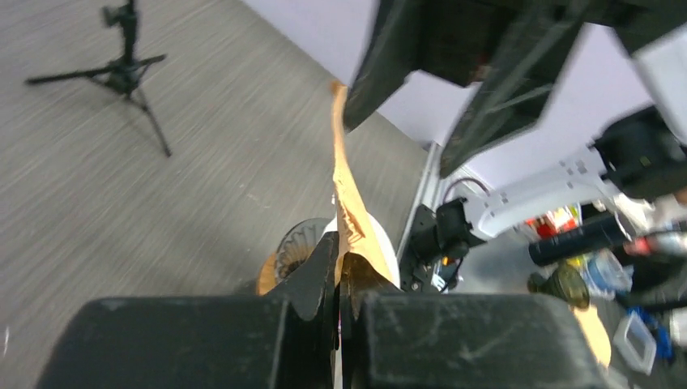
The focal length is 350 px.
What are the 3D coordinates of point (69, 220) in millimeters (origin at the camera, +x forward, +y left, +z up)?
(408, 322, -27)

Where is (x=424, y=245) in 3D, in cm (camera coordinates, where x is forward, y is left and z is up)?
(64.6, -15.1, -9.1)

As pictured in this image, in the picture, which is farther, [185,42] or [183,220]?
[185,42]

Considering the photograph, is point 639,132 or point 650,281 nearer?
point 639,132

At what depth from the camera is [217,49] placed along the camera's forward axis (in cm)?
64.2

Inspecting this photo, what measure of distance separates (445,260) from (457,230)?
6.24 inches

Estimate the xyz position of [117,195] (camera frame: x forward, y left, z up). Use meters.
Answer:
(0.446, 0.289, 0.001)

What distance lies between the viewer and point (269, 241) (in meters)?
0.528

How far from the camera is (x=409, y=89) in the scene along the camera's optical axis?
767 mm

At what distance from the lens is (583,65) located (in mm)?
625

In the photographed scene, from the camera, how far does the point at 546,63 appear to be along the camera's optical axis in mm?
173

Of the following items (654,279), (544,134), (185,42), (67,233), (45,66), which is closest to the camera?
(67,233)

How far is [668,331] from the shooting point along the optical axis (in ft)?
8.390

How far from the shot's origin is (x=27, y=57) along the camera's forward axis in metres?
0.462

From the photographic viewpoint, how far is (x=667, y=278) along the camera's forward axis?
100.25 inches

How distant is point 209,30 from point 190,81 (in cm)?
14.0

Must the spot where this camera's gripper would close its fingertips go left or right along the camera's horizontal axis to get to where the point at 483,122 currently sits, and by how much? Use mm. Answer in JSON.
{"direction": "right", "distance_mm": 67}

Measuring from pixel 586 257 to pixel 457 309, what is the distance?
0.987m

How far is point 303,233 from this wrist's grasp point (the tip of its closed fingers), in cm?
18.8

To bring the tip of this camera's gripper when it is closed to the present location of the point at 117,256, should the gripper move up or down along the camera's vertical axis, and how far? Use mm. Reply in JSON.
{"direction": "down", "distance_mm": 54}

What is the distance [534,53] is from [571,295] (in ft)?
2.560

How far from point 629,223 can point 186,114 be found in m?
0.893

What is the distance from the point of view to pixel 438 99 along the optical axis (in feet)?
2.525

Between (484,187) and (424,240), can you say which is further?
(484,187)

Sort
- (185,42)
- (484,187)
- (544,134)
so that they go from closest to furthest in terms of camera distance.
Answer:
(185,42)
(544,134)
(484,187)

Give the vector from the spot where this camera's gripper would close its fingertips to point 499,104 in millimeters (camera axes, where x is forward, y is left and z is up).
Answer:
(14, -76, 61)

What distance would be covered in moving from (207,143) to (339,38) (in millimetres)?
380
